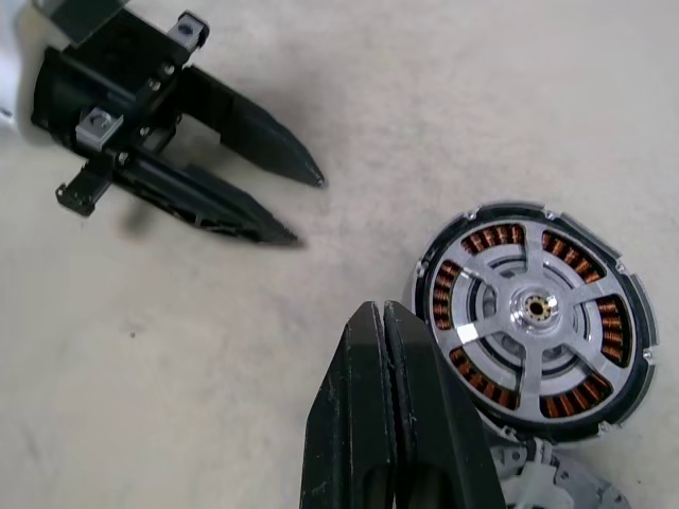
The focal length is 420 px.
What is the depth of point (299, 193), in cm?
19.3
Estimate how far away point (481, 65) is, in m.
0.235
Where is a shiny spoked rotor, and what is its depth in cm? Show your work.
Location: (536, 313)
Edge pixels: (470, 213), (612, 424)
Size in the image = sqrt((612 - 470)^2 + (424 - 213)^2) = 254 px
Actual size: about 8.6 cm
Depth = focal length * actual size / size in the image = 420 * 8.6 / 254 = 14.2 cm
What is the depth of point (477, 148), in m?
0.211
